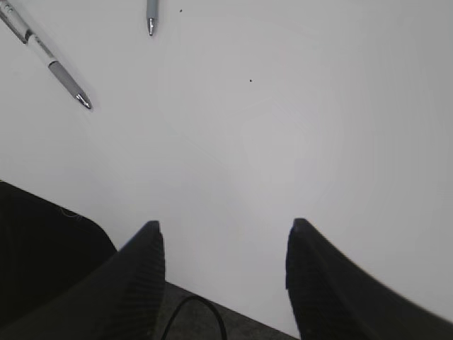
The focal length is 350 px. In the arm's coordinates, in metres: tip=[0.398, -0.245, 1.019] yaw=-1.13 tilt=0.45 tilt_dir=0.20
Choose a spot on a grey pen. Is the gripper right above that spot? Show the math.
Grey pen: at (10, 15)
Going straight down, the gripper lands at: (194, 183)
Error right in the image: about -0.181 m
Error up in the image: about 0.168 m
Image right, in the arm's axes = (cos(yaw), sin(yaw)) = (cos(-1.13), sin(-1.13)) = (0.427, -0.904)
Image up, in the arm's axes = (-sin(yaw), cos(yaw)) = (0.904, 0.427)
Move = error right * image right + error up * image up = -0.181 * (0.427, -0.904) + 0.168 * (0.904, 0.427) = (0.075, 0.235) m
Target = tip + move = (0.398, -0.245) + (0.075, 0.235) = (0.473, -0.010) m
Distance to move = sqrt(0.075^2 + 0.235^2) = 0.247 m
Lined up (within 0.02 m)? 0.247 >= 0.02, so no
